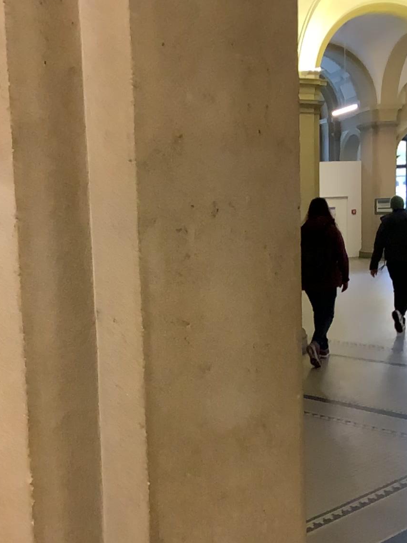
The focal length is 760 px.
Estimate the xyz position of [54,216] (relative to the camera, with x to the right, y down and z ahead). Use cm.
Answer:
(-33, -12, 168)

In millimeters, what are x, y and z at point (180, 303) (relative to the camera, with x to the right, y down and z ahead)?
(-53, 71, 1733)

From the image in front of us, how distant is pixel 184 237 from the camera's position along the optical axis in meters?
1.73

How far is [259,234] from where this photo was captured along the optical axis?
1864 mm

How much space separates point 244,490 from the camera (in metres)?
1.89

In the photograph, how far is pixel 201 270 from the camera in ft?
5.81

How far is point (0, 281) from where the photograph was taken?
1.71m

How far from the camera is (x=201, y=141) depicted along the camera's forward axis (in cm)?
175

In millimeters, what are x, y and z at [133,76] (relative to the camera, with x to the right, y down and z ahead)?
(-147, -409, 1613)

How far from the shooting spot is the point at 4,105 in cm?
166

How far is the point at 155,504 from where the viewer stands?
171 centimetres

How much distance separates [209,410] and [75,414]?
1.03ft

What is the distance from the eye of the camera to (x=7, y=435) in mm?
1757
